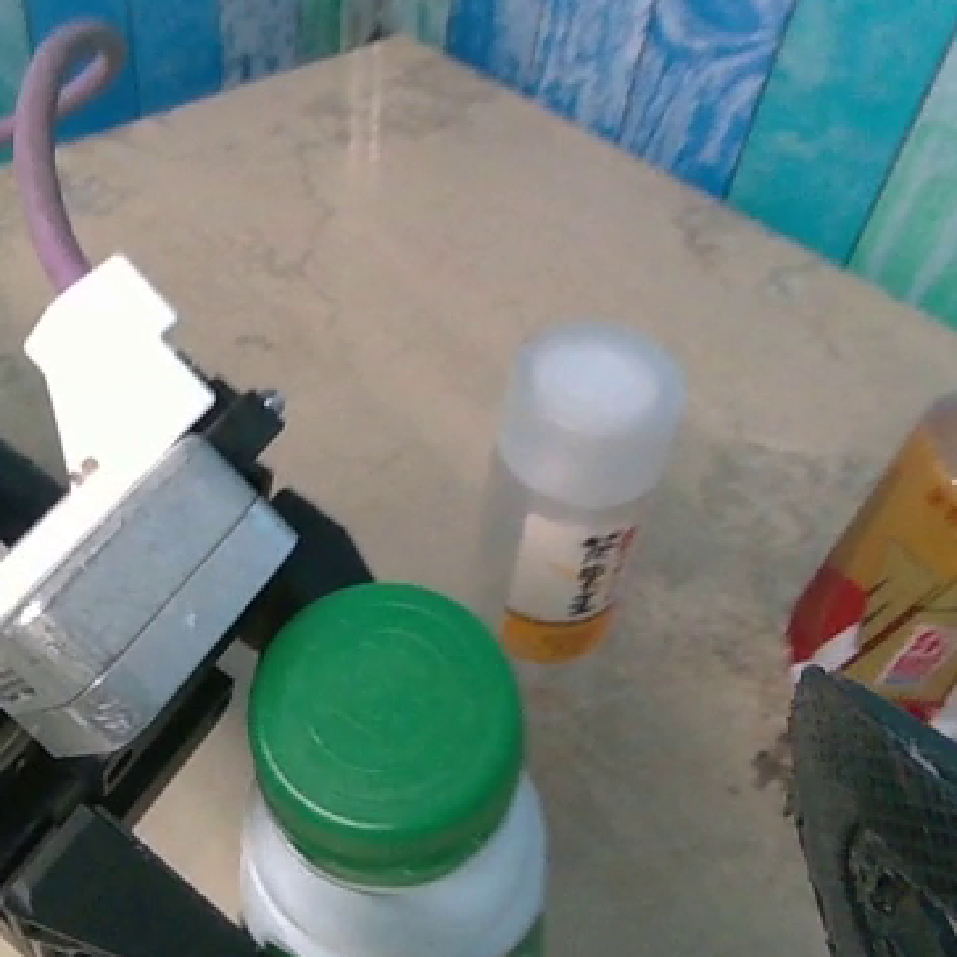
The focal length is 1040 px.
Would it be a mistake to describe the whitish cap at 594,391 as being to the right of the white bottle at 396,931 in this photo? No
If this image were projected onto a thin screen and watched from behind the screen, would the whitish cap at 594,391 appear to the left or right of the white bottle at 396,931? Left
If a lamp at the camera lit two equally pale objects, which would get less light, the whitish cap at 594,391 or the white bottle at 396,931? The whitish cap
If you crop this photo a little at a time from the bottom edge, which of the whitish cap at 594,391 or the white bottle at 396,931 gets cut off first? The white bottle
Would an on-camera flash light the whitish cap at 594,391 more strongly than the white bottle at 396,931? No
